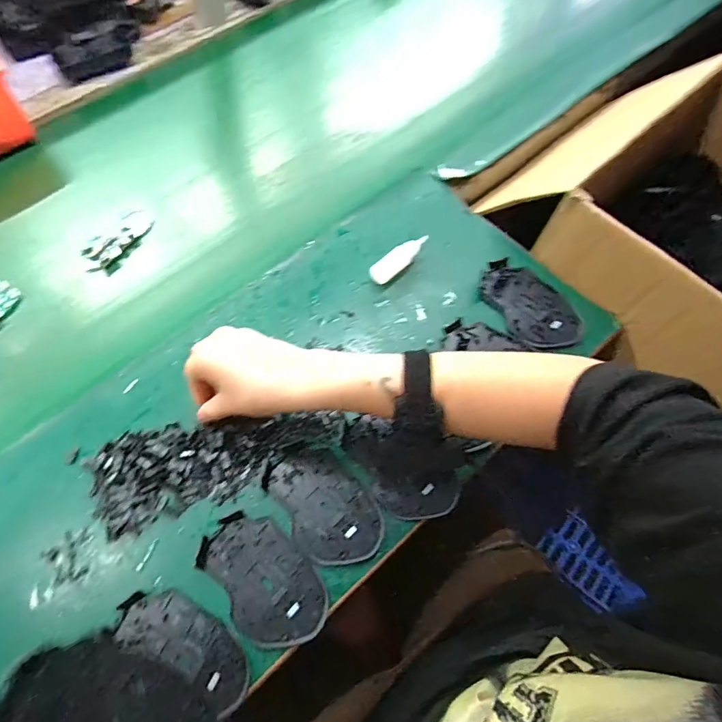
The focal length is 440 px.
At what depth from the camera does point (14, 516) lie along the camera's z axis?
0.351 meters

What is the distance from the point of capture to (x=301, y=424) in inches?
16.04

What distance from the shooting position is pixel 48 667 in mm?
212

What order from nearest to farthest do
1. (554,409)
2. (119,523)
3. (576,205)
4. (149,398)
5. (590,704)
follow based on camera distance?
(590,704) → (554,409) → (119,523) → (149,398) → (576,205)

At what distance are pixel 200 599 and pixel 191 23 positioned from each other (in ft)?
2.654

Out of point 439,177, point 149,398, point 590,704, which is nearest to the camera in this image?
point 590,704

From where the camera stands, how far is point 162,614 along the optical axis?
12.82 inches

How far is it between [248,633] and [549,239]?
49.1 centimetres

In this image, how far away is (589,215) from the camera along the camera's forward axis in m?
0.467

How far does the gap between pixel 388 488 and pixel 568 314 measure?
0.268 metres

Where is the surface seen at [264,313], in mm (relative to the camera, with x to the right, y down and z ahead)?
(-104, -47, 464)

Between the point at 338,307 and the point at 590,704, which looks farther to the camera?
the point at 338,307

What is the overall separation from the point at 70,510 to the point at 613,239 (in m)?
0.565

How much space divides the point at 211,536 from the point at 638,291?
1.549 ft

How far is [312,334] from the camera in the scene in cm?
45.8

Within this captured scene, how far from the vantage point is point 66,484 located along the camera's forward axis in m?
0.368

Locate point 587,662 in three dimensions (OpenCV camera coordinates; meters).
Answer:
(0.169, 0.229, 0.329)

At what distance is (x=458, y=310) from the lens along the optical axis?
484 millimetres

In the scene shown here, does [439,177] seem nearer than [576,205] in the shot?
No

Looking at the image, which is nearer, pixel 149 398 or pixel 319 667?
pixel 149 398

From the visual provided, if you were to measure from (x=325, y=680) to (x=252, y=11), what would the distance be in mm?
961

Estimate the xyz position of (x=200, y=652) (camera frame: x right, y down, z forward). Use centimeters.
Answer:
(-12.6, 22.8, 31.6)

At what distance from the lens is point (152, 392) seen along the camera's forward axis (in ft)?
1.378
